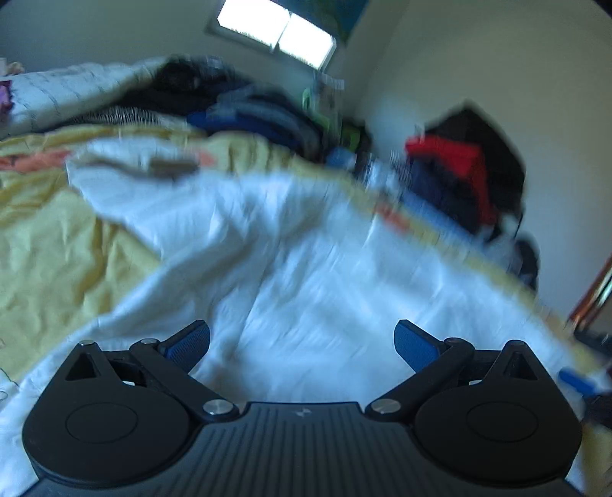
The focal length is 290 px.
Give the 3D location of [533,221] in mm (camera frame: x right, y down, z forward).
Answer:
(1657, -228, 1544)

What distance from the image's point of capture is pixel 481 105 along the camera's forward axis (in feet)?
5.56

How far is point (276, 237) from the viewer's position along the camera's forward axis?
237 millimetres

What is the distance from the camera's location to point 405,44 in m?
2.05

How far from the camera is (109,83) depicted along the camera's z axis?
49.5cm

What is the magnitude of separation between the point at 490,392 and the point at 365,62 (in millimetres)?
2913

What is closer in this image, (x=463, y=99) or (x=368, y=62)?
(x=463, y=99)

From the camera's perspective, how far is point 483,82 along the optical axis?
1.64m

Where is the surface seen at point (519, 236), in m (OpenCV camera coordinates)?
(1.544, -0.126, 1.607)

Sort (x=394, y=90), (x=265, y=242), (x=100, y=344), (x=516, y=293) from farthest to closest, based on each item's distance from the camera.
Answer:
(x=394, y=90) > (x=516, y=293) > (x=265, y=242) > (x=100, y=344)

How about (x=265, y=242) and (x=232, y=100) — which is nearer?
(x=265, y=242)

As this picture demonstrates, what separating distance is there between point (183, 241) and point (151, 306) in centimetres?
5.1

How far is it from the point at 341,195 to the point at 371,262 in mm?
84

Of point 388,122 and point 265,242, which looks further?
point 388,122

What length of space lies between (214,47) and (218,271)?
6.320 ft

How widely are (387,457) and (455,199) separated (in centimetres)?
154.9

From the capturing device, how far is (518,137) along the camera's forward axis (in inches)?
60.23

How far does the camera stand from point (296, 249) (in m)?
0.25

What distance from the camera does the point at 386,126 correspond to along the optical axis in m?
2.35

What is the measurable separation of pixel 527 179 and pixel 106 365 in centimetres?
230.7

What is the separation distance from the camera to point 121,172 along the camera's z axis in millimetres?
239

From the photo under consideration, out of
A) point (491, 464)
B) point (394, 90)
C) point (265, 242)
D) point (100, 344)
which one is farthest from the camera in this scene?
point (394, 90)

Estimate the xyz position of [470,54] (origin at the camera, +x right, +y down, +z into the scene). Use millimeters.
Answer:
(1409, -1670, 1643)
